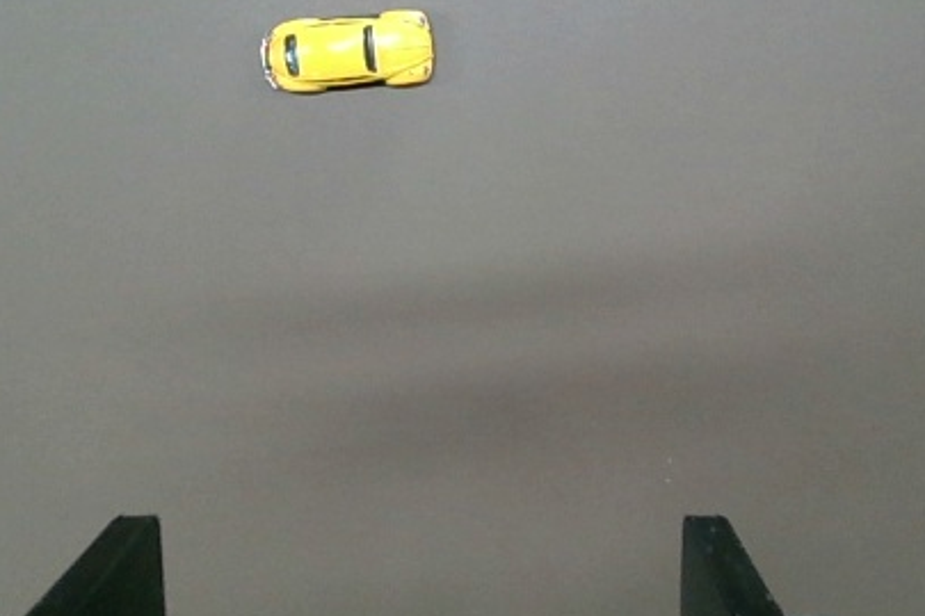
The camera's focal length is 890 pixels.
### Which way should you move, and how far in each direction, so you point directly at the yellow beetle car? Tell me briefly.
Adjust 9.8 cm left and 11.9 cm up.

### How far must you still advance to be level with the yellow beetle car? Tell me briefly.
It's 40.0 cm.

